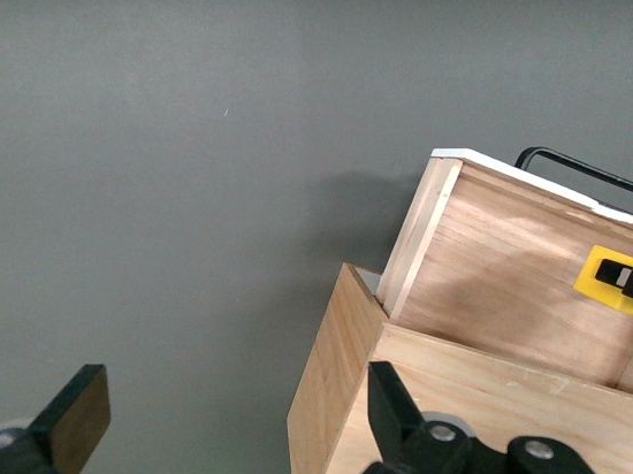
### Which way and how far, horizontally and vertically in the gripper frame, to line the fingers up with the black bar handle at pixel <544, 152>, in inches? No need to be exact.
11 in to the right; 4 in up.

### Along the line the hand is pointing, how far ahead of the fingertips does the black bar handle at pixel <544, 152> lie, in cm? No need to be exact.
29 cm.

